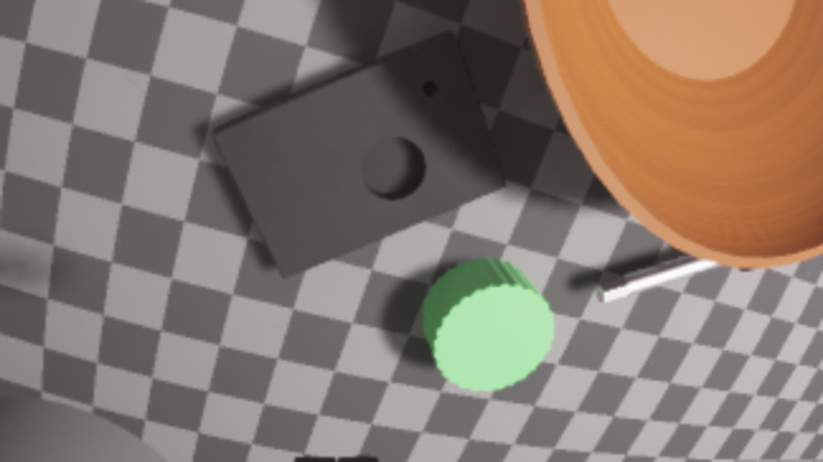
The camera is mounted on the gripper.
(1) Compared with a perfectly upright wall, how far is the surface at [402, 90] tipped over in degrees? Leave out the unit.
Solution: 90
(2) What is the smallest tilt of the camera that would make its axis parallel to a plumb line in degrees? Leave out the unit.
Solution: 25
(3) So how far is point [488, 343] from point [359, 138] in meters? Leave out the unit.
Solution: 0.074
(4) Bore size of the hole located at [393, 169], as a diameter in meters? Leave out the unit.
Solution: 0.018
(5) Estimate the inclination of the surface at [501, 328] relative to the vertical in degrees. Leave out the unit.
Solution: 90
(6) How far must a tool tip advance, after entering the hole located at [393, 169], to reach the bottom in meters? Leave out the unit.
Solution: 0.006
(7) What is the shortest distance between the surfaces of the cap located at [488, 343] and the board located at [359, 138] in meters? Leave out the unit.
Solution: 0.022
